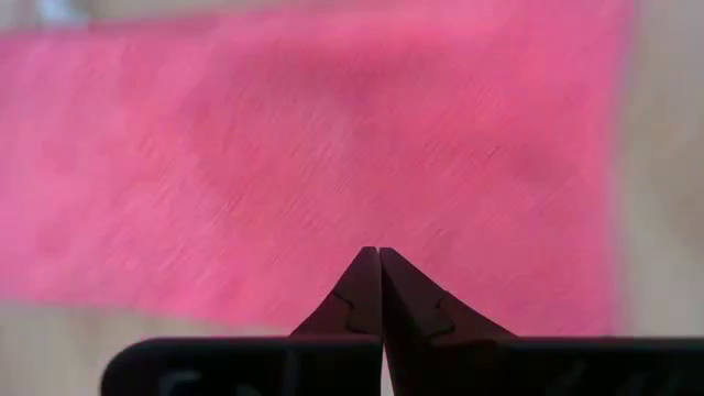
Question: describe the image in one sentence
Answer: A wrist camera view of a pink cloth lying on a light wood-toned surface, with a black gripper at the bottom edge.

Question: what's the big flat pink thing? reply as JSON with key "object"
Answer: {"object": "cloth or towel"}

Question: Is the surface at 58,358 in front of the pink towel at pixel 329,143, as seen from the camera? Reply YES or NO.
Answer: NO

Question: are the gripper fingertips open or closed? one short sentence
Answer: The fingertips are closed together.

